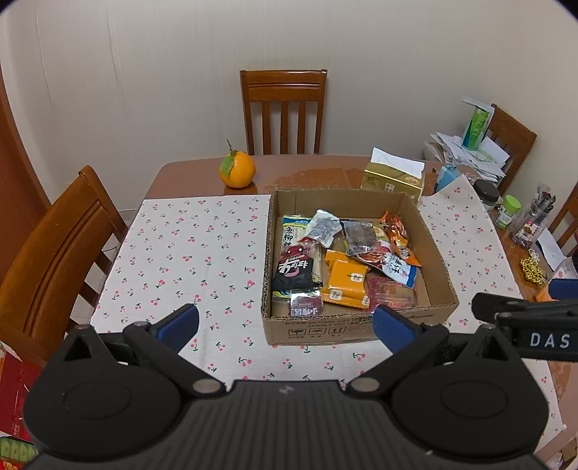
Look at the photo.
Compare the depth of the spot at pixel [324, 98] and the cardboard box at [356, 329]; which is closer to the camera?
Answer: the cardboard box at [356, 329]
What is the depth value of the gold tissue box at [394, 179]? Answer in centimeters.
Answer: about 51.8 centimetres
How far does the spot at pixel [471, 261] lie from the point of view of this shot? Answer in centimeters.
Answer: about 43.7 centimetres
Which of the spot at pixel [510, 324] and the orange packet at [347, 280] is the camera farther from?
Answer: the orange packet at [347, 280]
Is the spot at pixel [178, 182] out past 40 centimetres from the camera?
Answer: yes
